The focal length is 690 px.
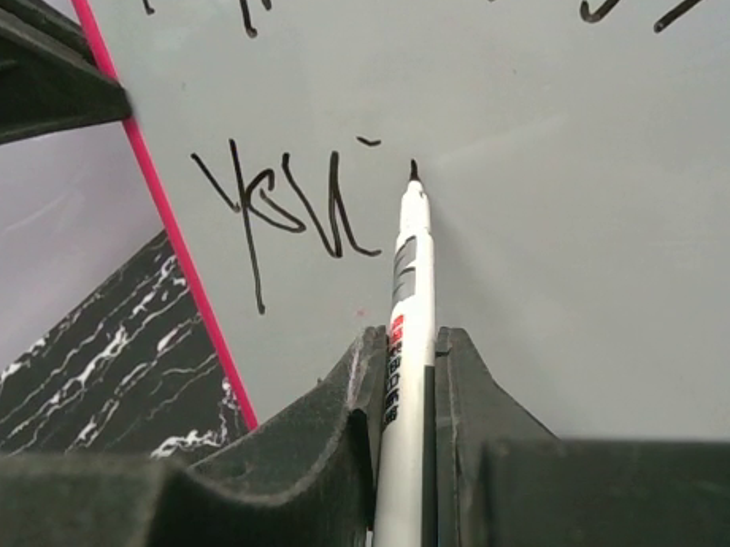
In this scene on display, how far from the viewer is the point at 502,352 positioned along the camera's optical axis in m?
0.23

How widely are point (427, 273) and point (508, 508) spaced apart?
13.1cm

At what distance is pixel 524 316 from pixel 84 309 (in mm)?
626

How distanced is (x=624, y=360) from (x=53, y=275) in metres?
0.70

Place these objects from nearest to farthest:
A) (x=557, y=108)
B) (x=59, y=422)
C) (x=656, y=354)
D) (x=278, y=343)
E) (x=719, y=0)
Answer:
(x=719, y=0) < (x=557, y=108) < (x=656, y=354) < (x=278, y=343) < (x=59, y=422)

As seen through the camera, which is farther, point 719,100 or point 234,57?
point 234,57

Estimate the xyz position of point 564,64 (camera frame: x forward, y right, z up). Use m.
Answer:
(0.172, 0.051, 0.054)

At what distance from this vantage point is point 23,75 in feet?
0.77

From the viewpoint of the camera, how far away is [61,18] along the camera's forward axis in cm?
24.3

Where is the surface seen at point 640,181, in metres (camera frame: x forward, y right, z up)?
(0.178, 0.074, 0.025)

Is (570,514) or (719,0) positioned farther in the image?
(719,0)

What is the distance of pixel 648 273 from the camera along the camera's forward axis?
0.19 meters

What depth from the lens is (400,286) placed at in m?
0.16

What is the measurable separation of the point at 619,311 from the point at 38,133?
0.654 feet

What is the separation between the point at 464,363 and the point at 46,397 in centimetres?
63.4

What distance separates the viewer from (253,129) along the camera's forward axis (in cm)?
22.5

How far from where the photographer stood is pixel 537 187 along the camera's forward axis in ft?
0.63

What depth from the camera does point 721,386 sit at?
19.7 cm

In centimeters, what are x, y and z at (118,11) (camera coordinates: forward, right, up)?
(22.4, -7.6, 8.2)

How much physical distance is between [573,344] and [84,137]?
2.216 ft

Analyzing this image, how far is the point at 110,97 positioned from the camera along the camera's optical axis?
0.779 feet

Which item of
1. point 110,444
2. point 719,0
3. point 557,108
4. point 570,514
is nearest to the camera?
point 570,514
